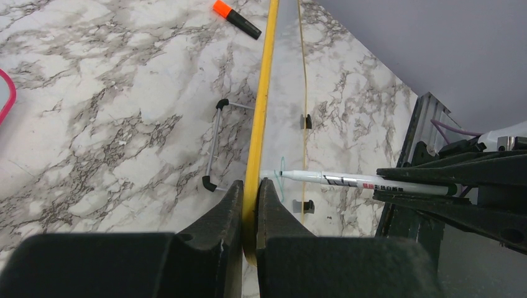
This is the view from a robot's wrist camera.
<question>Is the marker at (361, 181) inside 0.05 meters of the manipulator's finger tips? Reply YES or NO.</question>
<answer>NO</answer>
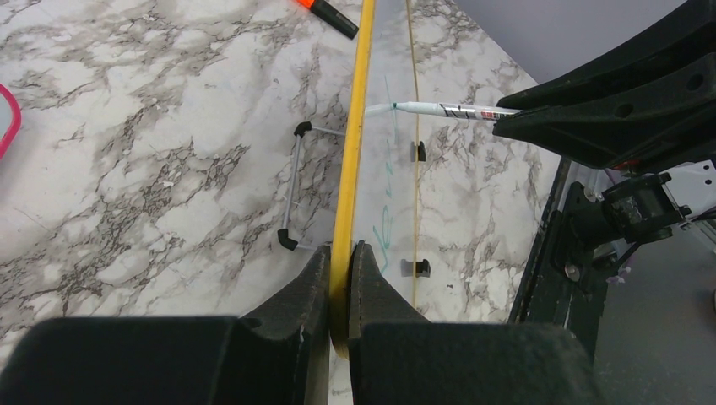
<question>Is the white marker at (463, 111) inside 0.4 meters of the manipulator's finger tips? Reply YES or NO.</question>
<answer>YES</answer>
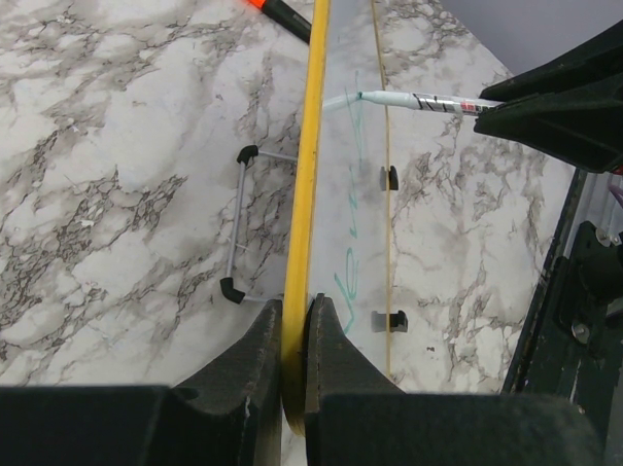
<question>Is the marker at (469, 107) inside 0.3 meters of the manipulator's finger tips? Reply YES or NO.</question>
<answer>YES</answer>
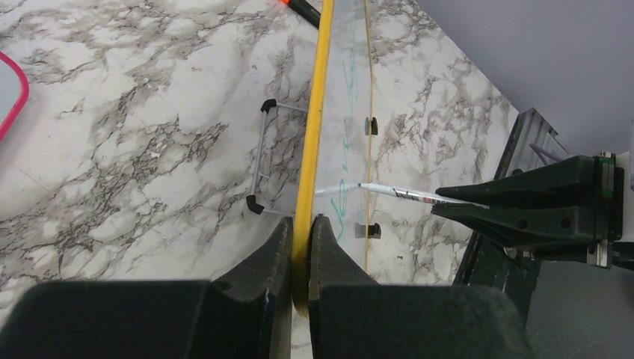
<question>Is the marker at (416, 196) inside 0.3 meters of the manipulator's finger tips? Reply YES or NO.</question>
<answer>YES</answer>
